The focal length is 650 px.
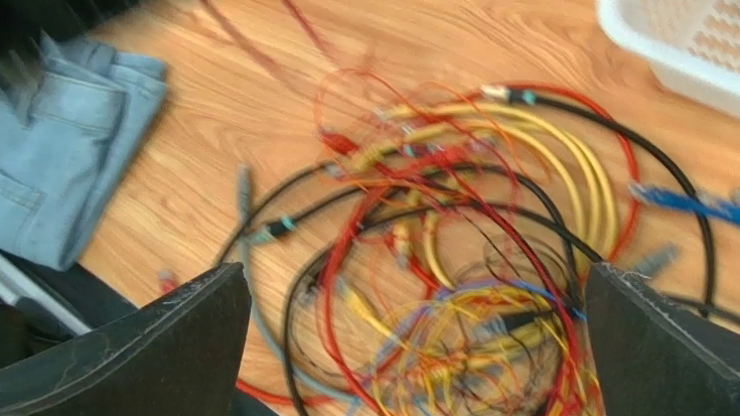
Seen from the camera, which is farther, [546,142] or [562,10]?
[562,10]

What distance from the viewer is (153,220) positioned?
1.967ft

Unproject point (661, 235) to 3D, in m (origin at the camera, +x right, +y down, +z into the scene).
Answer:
(0.203, 0.019, 0.436)

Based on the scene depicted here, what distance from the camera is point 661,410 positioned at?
99 millimetres

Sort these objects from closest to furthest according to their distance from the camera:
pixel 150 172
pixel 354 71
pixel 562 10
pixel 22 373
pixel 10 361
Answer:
pixel 22 373 < pixel 10 361 < pixel 562 10 < pixel 354 71 < pixel 150 172

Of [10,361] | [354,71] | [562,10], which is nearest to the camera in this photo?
[10,361]

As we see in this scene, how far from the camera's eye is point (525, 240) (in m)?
0.463

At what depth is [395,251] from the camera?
1.609ft

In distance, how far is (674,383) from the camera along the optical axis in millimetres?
93

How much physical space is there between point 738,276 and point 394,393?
0.809ft

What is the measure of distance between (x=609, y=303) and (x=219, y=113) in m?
0.534

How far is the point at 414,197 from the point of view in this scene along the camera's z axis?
1.645 feet

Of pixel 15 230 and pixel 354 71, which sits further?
pixel 15 230

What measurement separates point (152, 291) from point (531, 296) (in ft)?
1.069

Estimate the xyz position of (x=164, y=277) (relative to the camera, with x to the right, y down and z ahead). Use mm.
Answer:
(-173, 59, 567)

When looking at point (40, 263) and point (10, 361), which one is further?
point (40, 263)

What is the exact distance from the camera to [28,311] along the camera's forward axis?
2.004 ft

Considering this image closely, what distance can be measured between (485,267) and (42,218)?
41.1 centimetres

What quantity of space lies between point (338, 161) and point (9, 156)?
34.5 centimetres

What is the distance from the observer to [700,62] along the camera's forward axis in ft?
1.185

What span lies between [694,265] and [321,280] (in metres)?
0.272

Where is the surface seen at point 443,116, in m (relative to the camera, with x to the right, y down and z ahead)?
(0.060, -0.074, 0.520)

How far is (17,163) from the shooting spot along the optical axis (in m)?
0.648
